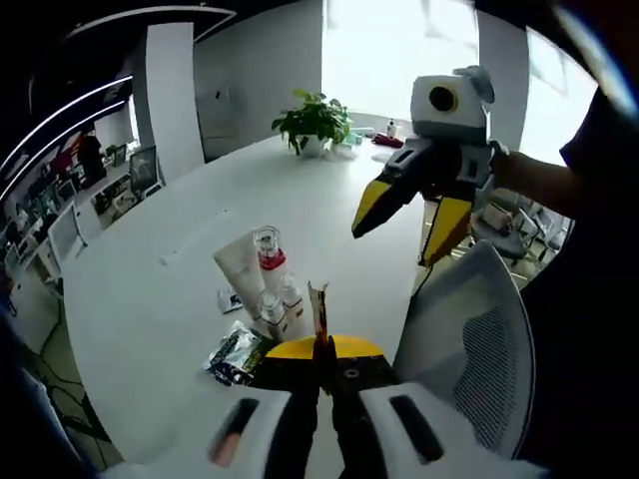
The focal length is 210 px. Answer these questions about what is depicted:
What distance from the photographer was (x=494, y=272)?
22.2 cm

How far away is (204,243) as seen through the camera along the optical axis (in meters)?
0.511

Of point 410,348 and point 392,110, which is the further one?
point 392,110

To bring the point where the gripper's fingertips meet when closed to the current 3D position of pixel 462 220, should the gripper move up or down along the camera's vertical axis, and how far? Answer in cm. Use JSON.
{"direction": "up", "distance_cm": 6.4}

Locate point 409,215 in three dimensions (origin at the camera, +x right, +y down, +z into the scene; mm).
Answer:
(274, -79, 626)

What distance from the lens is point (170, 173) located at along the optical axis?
7.189 feet

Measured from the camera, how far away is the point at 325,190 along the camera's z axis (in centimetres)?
74.5

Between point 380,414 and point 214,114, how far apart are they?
12.579ft

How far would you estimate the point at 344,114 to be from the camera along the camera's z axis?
1.040 m

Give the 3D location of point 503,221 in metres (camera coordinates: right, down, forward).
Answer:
(1.232, -0.129, 1.044)

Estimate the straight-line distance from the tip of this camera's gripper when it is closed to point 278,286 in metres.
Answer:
0.164

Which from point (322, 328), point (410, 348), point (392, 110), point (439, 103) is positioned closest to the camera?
point (322, 328)

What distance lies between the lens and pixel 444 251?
11.6 cm

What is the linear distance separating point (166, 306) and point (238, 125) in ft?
10.413

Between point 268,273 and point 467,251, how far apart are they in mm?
321

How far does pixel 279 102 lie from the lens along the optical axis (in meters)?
2.315

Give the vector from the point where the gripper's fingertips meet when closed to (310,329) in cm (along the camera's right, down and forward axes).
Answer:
(-2.1, 10.5, 21.7)

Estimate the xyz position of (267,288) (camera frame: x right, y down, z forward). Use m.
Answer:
(-0.085, 0.074, 0.305)

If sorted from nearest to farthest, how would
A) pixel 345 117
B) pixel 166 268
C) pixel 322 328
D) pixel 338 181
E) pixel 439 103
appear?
pixel 322 328, pixel 439 103, pixel 166 268, pixel 338 181, pixel 345 117

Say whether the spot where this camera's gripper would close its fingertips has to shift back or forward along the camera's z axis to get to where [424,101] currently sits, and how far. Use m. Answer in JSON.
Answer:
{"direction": "forward", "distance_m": 0.019}

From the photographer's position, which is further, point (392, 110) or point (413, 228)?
point (392, 110)

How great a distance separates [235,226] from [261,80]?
2.731 m

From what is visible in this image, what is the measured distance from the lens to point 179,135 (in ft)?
6.828

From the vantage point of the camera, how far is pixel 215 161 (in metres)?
1.099

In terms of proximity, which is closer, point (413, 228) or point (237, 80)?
point (413, 228)

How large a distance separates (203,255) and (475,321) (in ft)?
1.913

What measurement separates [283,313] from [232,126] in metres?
3.389
